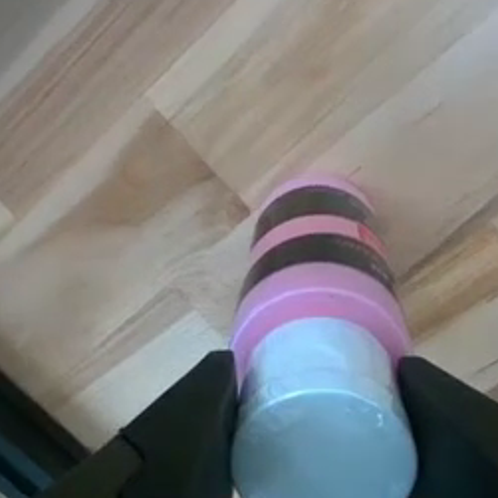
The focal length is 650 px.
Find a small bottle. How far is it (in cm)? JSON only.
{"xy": [322, 443], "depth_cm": 8.7}
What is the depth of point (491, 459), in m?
0.07
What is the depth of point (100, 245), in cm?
19.2
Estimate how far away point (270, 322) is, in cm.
10.8
